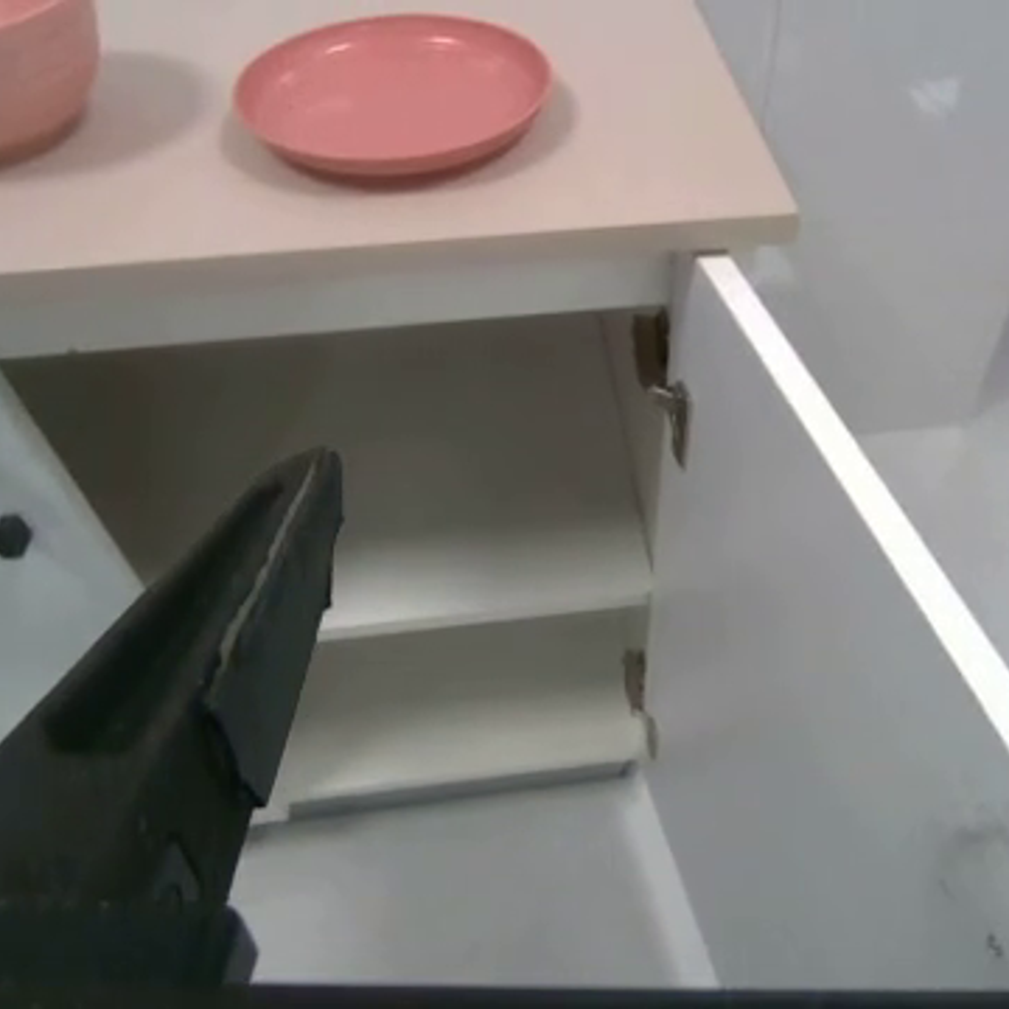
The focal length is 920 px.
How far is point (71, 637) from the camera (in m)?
0.700
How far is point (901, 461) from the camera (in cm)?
144.5
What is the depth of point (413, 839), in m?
1.028
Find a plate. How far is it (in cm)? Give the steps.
Pixel: (393, 91)
Opposite edges: (234, 99), (547, 99)
Size in the image = 547 − 234 = 313 px
True size ≈ 16.9 cm
Depth = focal length × true size ÷ size in the image = 920 × 16.9 ÷ 313 = 49.7 cm
